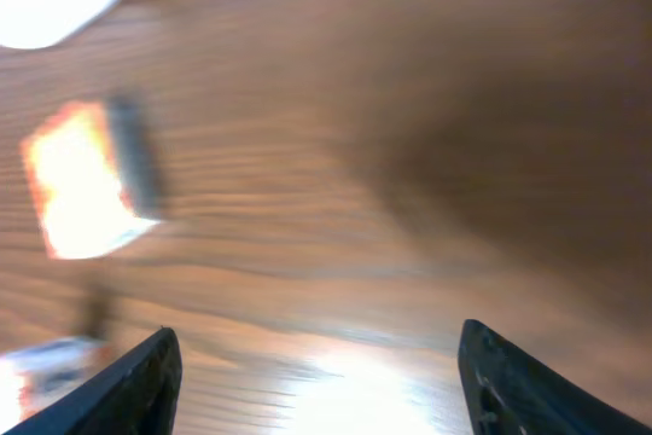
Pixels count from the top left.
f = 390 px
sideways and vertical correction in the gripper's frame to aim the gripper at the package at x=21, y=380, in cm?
left: 13.8 cm / down: 7.6 cm
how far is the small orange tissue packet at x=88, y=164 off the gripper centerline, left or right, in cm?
left: 11.9 cm
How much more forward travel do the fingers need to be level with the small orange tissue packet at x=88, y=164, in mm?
127 mm
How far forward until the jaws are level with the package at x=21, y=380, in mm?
62 mm
